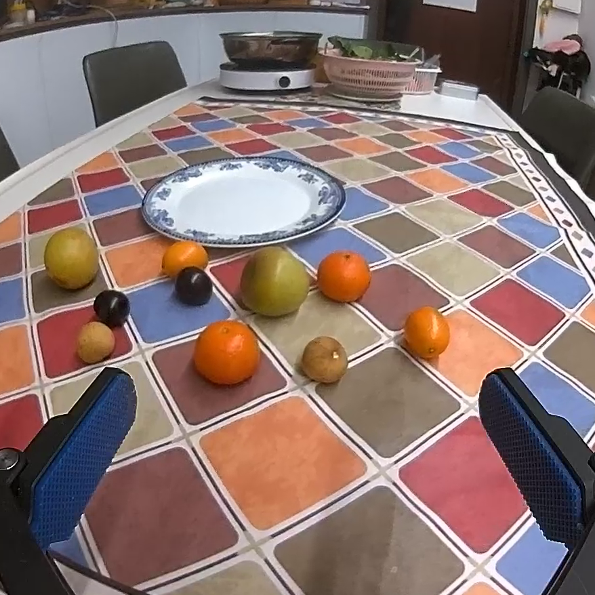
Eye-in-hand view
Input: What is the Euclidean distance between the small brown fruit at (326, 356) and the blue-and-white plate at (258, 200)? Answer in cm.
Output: 25.7
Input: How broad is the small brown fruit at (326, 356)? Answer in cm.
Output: 2.7
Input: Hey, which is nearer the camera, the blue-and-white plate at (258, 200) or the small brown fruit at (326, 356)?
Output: small brown fruit
